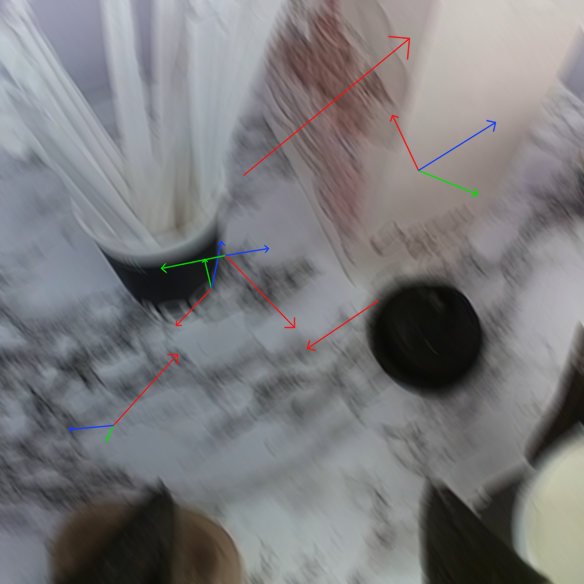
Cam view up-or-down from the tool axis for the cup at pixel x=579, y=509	Down.
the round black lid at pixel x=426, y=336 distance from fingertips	0.22 m.
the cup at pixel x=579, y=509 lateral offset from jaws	0.13 m to the right.
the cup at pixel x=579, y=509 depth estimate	0.16 m.
